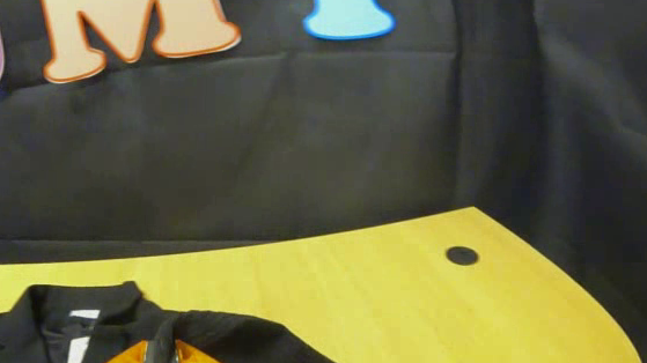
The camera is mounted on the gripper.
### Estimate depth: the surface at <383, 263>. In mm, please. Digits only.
532

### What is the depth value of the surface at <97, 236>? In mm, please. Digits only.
641

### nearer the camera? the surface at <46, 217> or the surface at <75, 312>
surface at <75, 312>

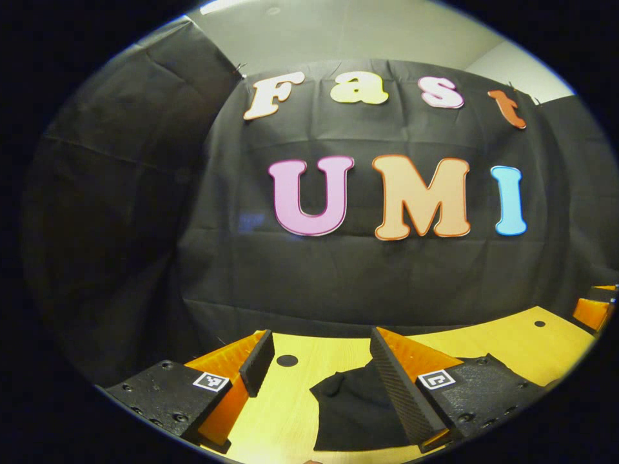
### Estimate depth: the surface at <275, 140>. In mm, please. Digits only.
688

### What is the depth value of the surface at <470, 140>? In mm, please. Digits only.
469

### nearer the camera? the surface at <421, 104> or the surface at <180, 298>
surface at <421, 104>

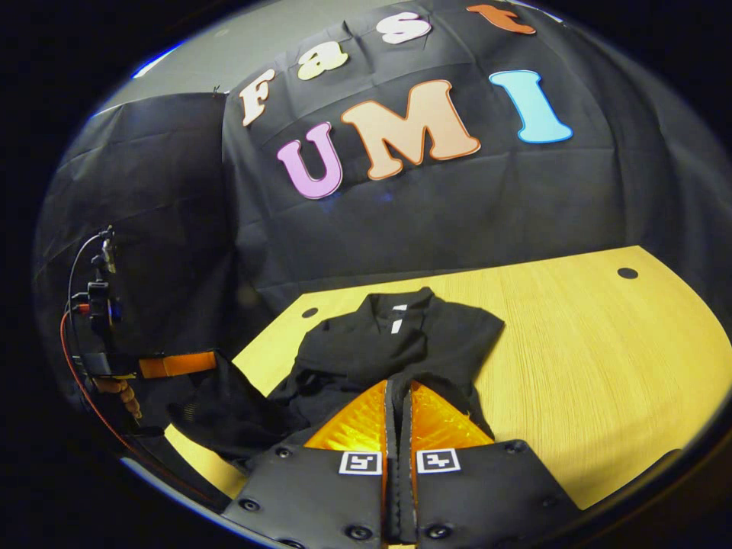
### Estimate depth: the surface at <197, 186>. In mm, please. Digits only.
873

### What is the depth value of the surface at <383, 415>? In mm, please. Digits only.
95

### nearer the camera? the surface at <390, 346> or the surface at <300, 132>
surface at <390, 346>

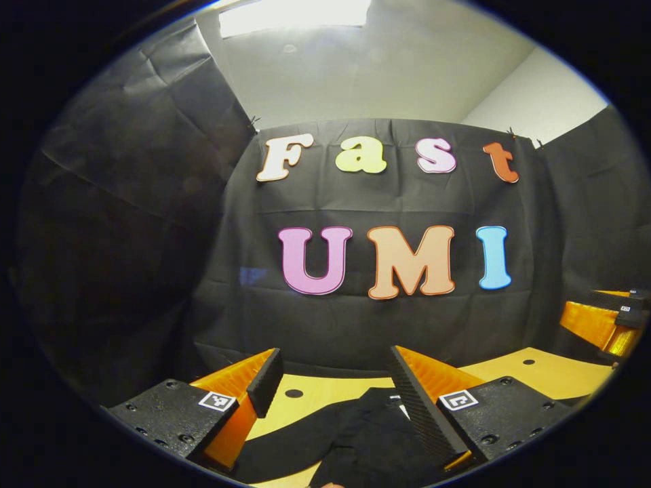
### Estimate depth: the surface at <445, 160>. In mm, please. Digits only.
756

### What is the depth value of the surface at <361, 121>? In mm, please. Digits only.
905

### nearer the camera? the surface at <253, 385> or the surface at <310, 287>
surface at <253, 385>

